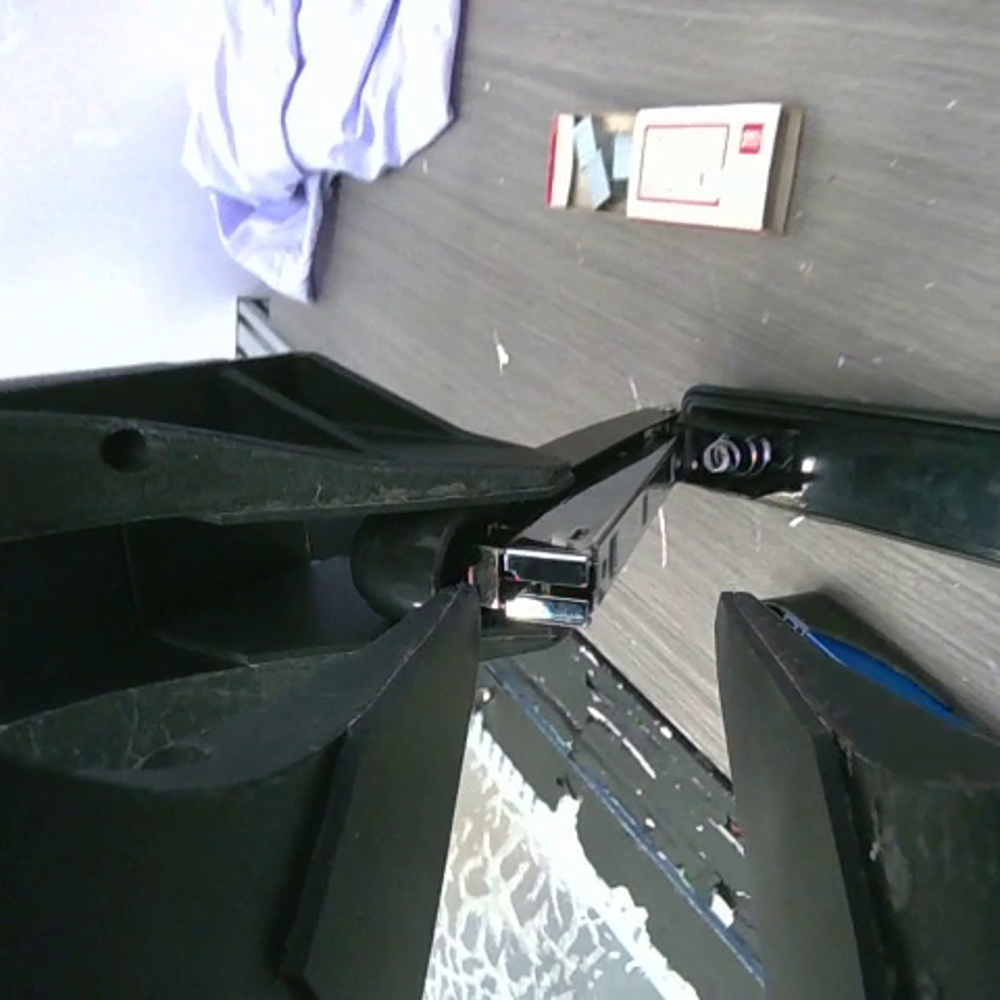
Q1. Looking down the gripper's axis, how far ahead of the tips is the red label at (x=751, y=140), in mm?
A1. 179 mm.

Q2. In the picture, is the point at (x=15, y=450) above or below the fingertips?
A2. Above.

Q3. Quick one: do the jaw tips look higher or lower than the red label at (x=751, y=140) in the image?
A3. Lower.

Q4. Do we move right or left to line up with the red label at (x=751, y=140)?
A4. Right.

